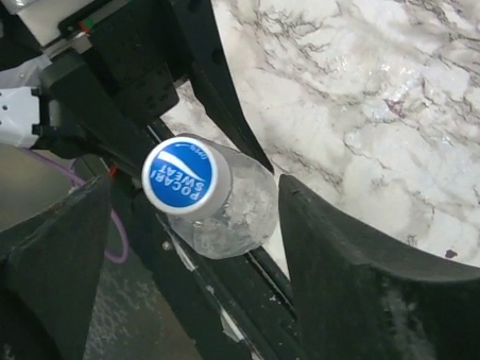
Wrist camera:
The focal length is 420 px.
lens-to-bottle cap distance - 6 in
